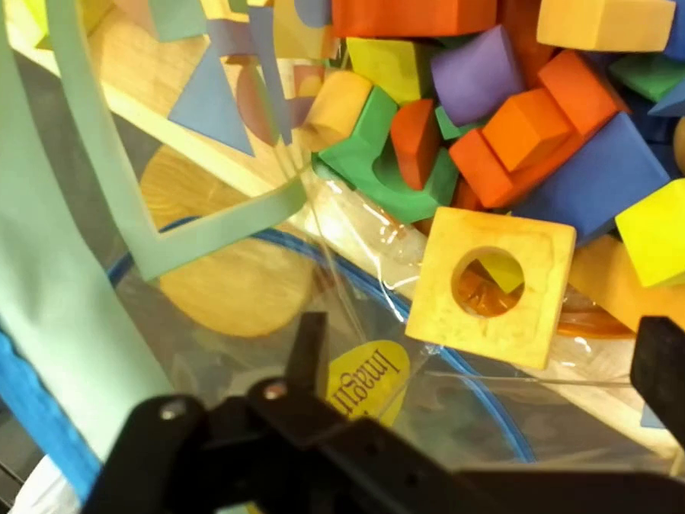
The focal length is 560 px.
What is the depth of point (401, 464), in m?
0.086
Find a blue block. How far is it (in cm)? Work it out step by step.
Position in the image: (611, 174)
Opposite edges: (567, 161), (615, 214)
Size in pixels = √((615 - 567)² + (214 - 161)²) = 72 px
True size ≈ 3.5 cm
Distance = focal length · true size / size in pixels = 560 · 3.5 / 72 = 27.2 cm
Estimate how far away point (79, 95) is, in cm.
19.3
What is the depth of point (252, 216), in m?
0.242
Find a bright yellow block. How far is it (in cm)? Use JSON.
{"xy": [675, 233], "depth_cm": 23.8}
